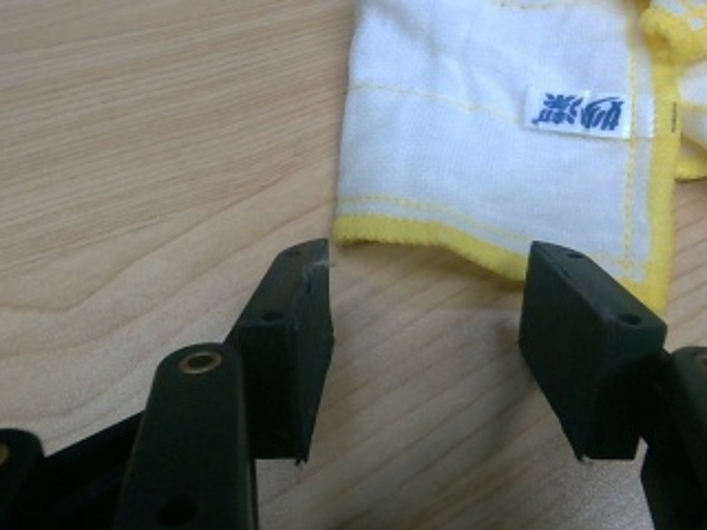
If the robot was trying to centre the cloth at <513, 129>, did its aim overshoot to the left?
Yes.

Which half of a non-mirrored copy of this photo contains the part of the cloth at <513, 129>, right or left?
Right.

